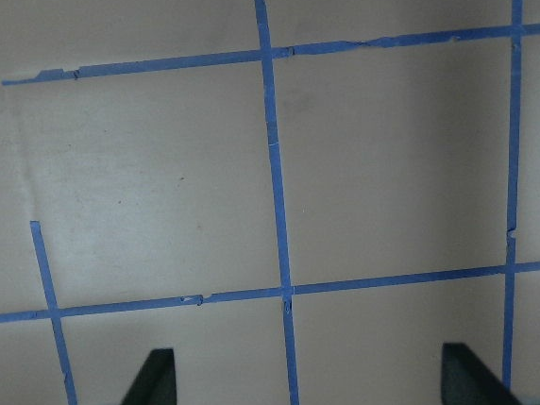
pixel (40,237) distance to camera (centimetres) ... 44.9
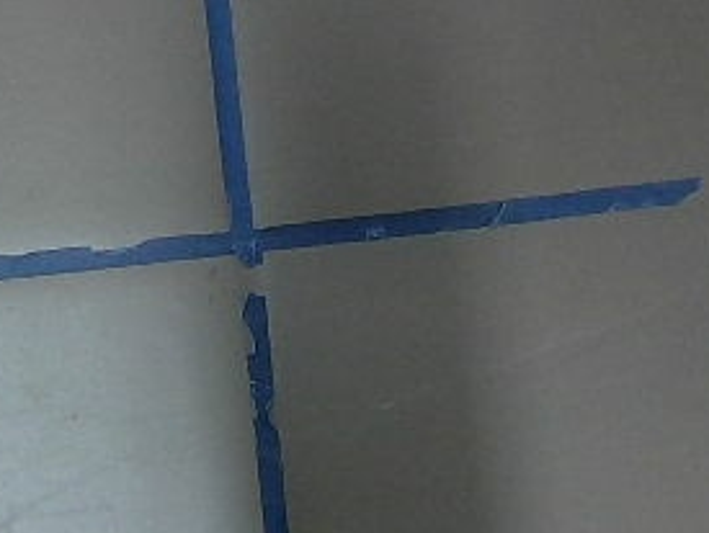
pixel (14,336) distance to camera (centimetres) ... 47.7
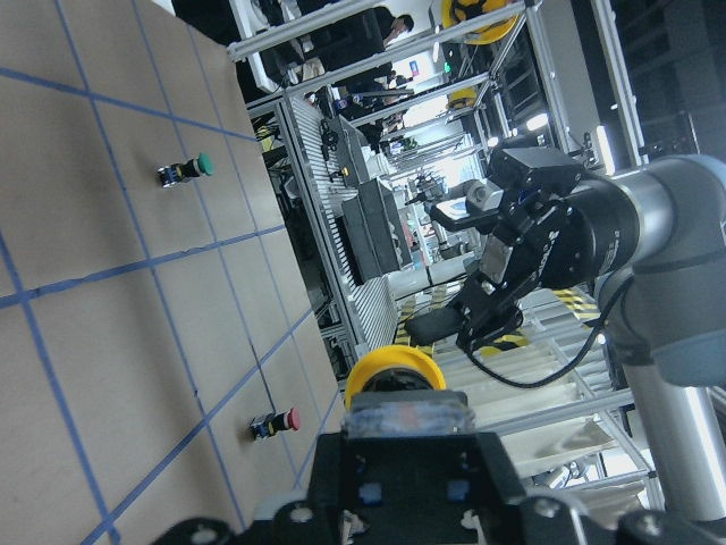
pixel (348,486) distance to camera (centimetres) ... 14.1
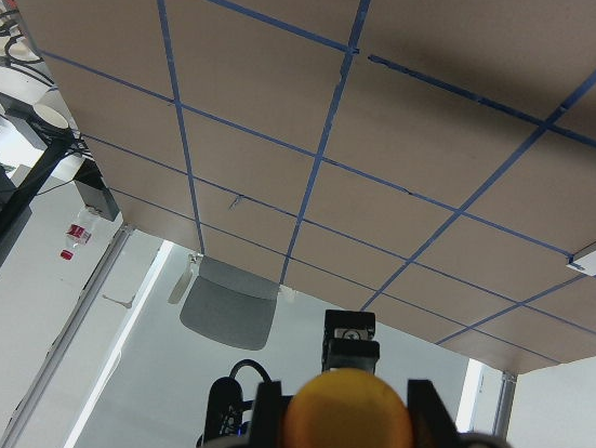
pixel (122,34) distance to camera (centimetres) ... 69.7
